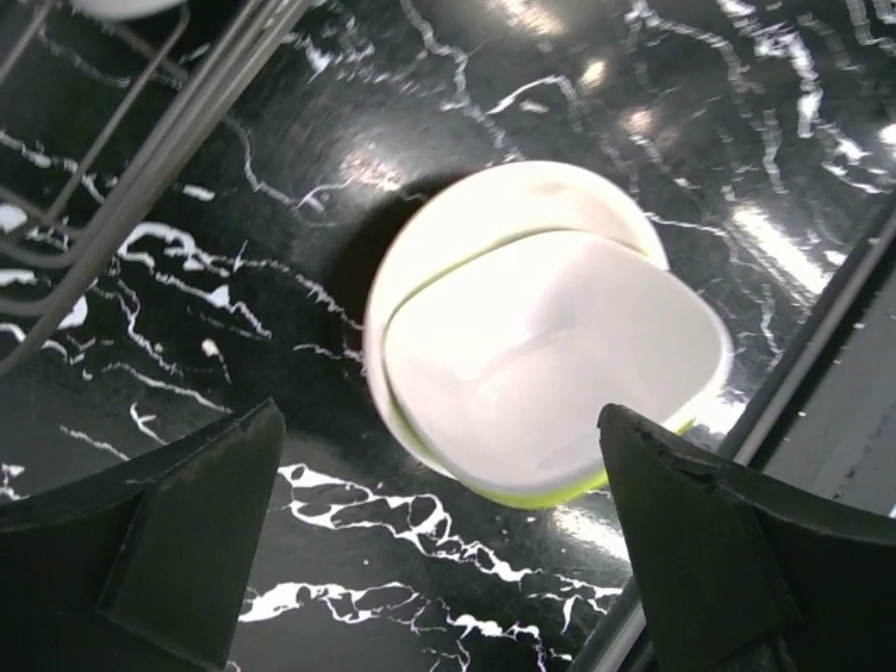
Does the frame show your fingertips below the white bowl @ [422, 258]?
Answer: Yes.
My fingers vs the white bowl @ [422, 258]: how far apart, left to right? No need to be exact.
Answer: Left: 1 centimetre.
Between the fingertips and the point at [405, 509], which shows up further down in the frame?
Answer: In the frame, the point at [405, 509] appears further down.
